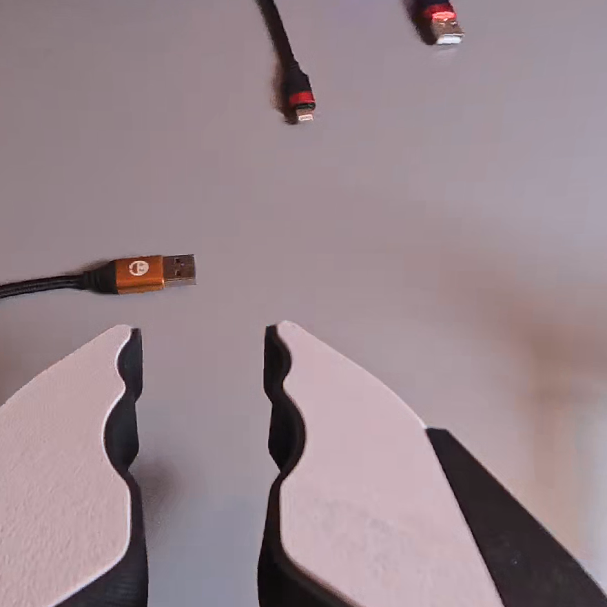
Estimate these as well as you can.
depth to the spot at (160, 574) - 16.1 centimetres.
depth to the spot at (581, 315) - 23.7 centimetres.
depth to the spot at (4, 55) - 24.1 centimetres.
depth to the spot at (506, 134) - 27.2 centimetres.
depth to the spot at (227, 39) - 26.9 centimetres.
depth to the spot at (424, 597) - 6.7 centimetres.
